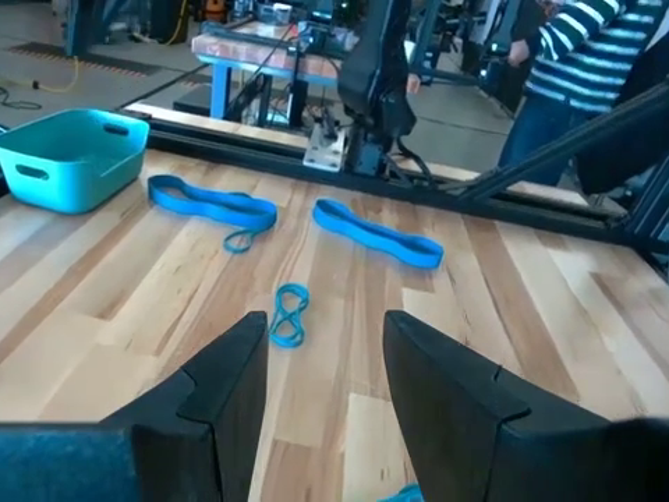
distance left right from fingers to the teal basket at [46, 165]?
Left 9.1in.
Advance the TCP 6.8in along its approach direction: would it remain short of the teal basket? Answer yes or no.
Yes.
